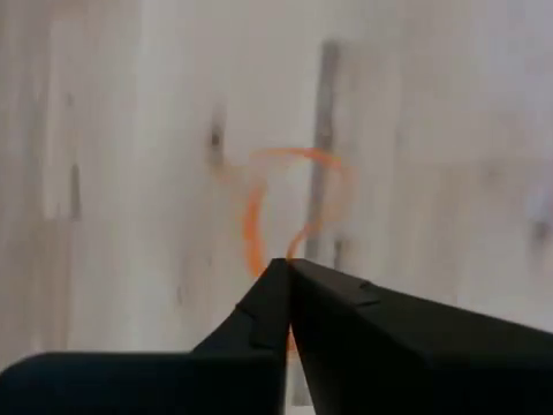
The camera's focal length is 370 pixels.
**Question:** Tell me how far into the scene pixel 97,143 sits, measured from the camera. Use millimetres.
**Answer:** 171 millimetres.

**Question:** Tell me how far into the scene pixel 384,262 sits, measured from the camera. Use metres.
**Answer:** 0.199 metres.

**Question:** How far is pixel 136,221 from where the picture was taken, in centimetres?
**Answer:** 17.7 centimetres.

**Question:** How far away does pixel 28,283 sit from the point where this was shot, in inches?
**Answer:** 6.7 inches.

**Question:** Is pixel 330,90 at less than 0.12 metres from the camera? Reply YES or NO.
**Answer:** NO.

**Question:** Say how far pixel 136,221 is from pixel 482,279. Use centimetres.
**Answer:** 18.4 centimetres.

